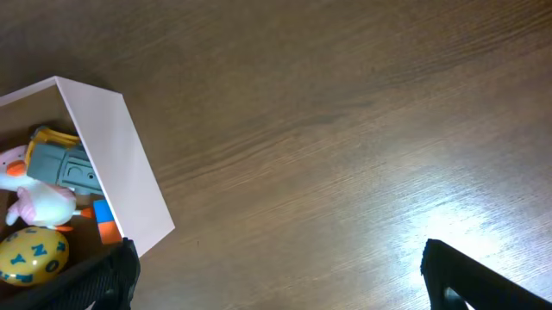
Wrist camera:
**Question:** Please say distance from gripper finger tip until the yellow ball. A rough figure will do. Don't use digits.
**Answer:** Thirteen inches.

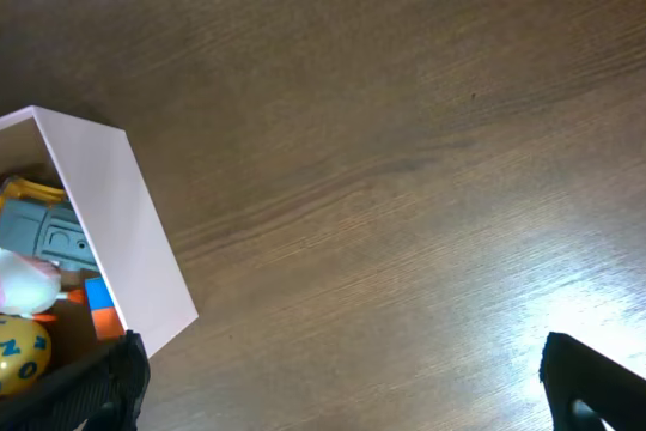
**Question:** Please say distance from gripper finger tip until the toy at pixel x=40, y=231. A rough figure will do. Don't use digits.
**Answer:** Eleven inches.

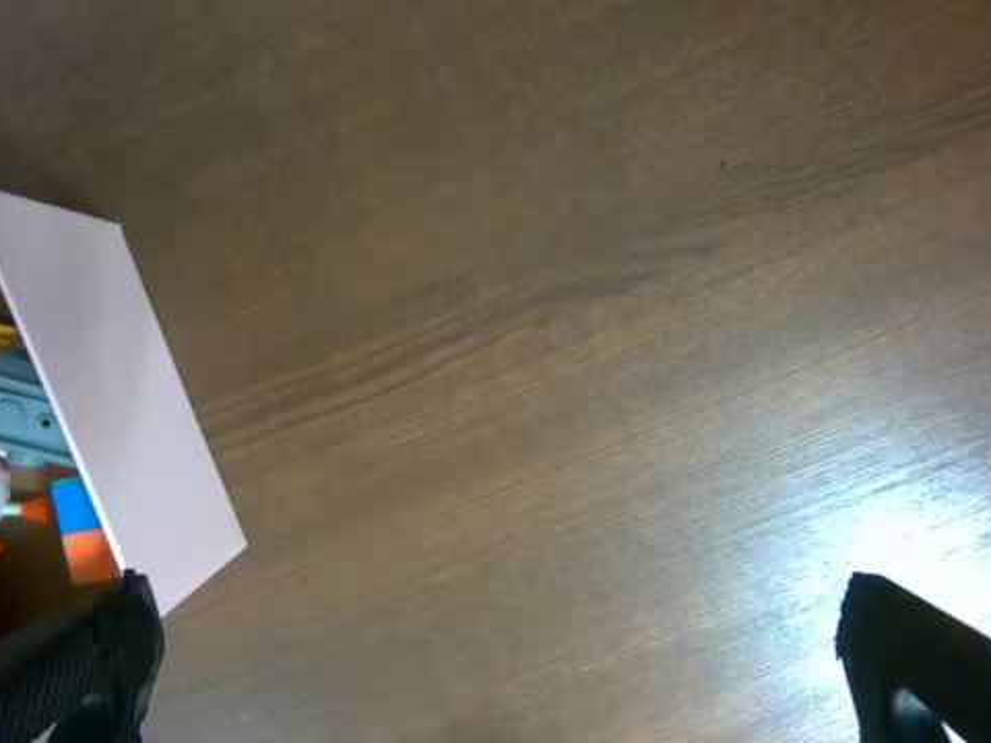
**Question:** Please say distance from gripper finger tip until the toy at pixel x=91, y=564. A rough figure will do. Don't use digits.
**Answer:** Eleven inches.

